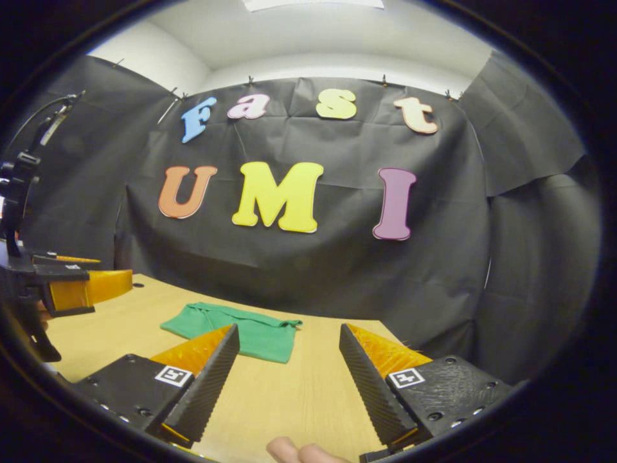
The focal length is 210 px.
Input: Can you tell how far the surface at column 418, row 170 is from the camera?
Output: Relative to the camera, the surface at column 418, row 170 sits at a depth of 0.72 metres.
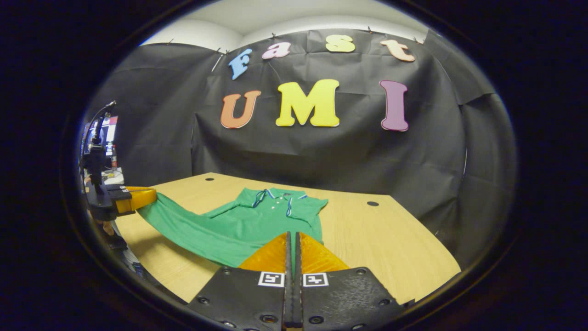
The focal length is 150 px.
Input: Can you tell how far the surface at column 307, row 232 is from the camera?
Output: Relative to the camera, the surface at column 307, row 232 sits at a depth of 0.33 metres.
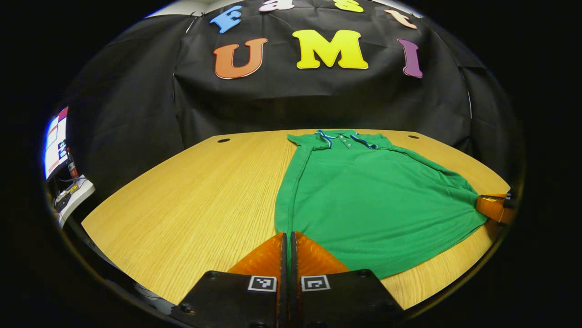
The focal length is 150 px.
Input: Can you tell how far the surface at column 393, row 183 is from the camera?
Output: Relative to the camera, the surface at column 393, row 183 sits at a depth of 0.20 metres.
